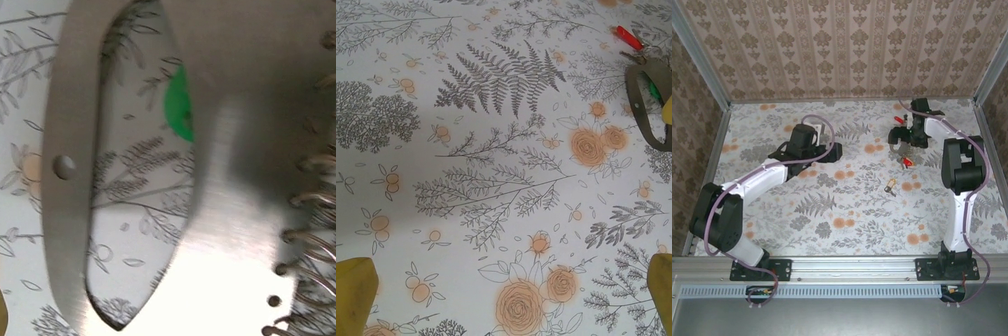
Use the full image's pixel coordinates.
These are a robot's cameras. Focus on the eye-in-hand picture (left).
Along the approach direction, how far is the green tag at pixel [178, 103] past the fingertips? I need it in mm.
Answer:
Approximately 29 millimeters.
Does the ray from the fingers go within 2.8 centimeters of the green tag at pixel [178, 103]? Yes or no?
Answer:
no
